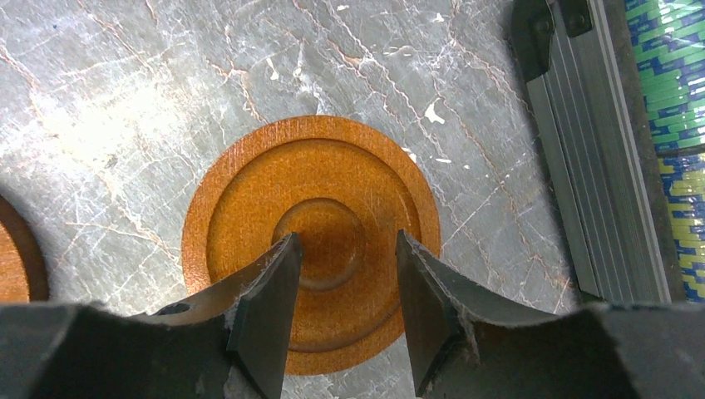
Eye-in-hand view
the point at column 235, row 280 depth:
9.4 cm
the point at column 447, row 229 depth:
17.9 cm
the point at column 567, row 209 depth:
17.8 cm
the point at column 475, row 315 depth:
6.5 cm
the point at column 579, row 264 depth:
18.3 cm
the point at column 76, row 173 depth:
13.6 cm
